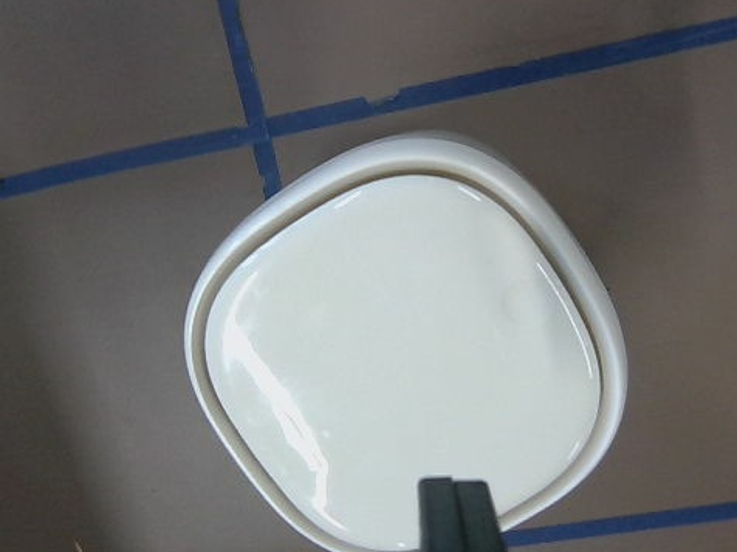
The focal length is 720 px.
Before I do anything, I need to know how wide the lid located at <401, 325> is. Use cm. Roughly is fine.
13
